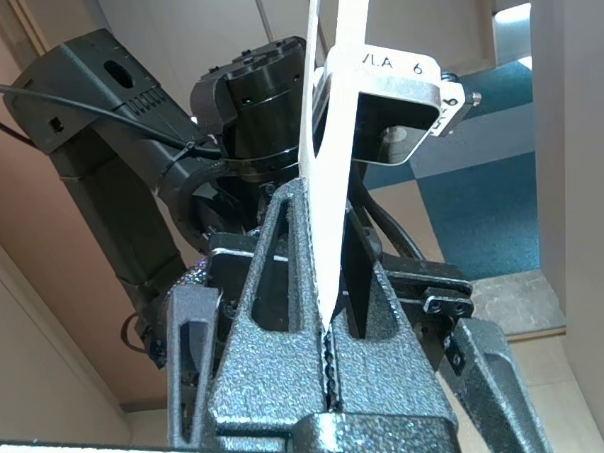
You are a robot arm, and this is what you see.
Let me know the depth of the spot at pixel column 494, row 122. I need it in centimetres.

The distance from the camera to the spot at pixel column 494, row 122 is 220.1 centimetres.

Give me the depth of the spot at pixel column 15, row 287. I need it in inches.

Seen from the camera, the spot at pixel column 15, row 287 lies at a depth of 40.5 inches.

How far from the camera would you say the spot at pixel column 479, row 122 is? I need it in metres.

The spot at pixel column 479, row 122 is at a depth of 2.266 metres.

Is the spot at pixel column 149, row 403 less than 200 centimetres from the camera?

yes

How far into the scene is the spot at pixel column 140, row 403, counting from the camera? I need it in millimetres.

Seen from the camera, the spot at pixel column 140, row 403 lies at a depth of 1331 millimetres.

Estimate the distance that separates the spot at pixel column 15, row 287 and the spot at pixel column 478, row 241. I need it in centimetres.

The estimated distance from the spot at pixel column 478, row 241 to the spot at pixel column 15, row 287 is 138.3 centimetres.

